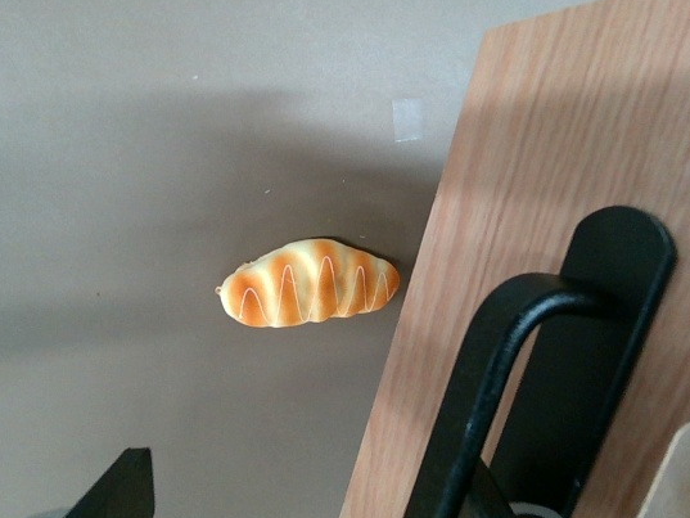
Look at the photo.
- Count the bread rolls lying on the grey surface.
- There is one bread roll on the grey surface.
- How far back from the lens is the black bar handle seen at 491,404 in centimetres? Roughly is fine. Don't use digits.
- twelve centimetres
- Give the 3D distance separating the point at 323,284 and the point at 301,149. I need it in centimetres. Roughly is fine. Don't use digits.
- ten centimetres
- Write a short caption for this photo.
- Toy bread roll beside a wooden panel with a handle
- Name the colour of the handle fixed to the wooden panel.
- The handle is black.
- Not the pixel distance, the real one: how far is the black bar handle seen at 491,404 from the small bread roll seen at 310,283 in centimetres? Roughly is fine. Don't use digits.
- twenty-four centimetres
